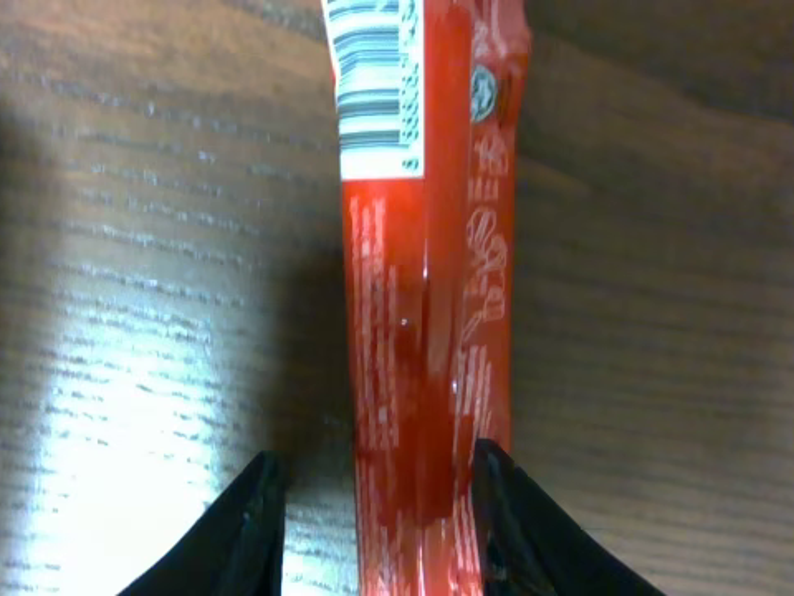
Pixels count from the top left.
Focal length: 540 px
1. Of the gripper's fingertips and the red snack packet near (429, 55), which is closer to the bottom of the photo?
The gripper's fingertips.
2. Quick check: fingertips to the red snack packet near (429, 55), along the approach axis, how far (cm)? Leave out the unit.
1.1
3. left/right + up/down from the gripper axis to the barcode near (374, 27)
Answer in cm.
0.2 to the right and 7.4 up
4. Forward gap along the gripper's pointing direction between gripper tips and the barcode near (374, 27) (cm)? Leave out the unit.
1.2
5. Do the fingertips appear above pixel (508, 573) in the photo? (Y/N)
Y.
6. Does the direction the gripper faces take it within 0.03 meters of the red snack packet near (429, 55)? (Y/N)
N.
